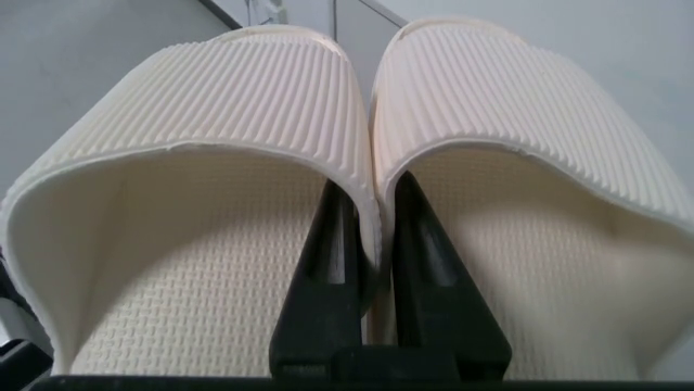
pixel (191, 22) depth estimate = 1.596 m
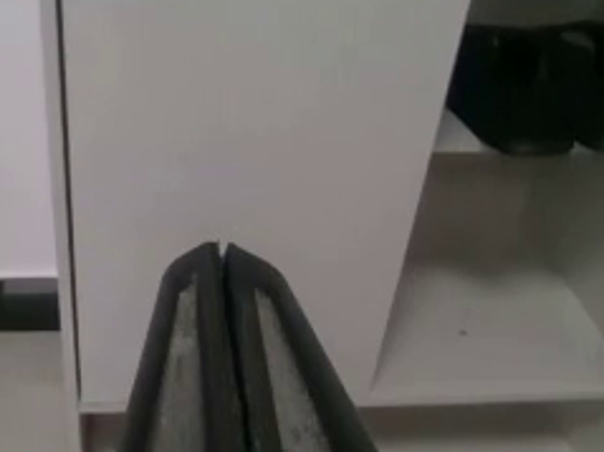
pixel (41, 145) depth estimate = 0.829 m
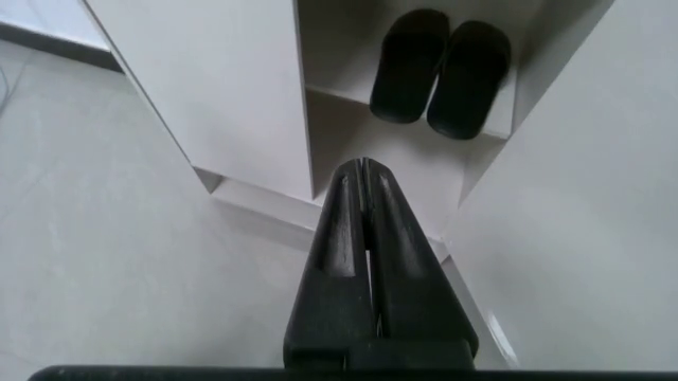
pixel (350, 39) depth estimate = 0.546 m
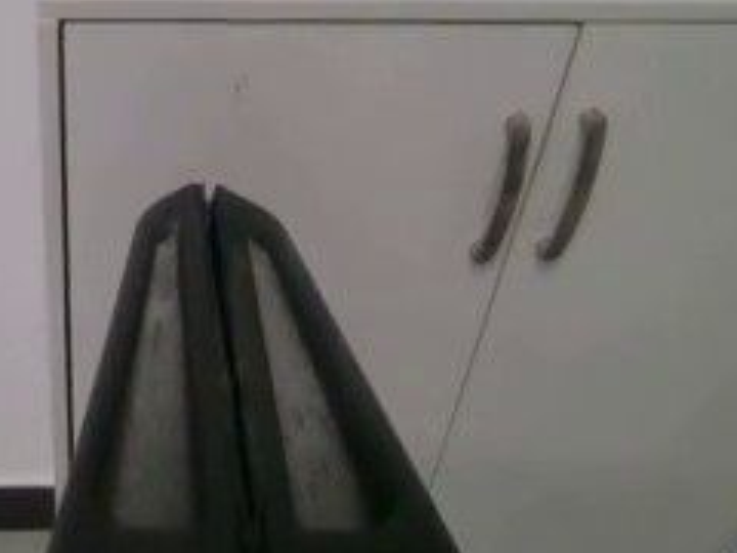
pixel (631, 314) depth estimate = 0.668 m
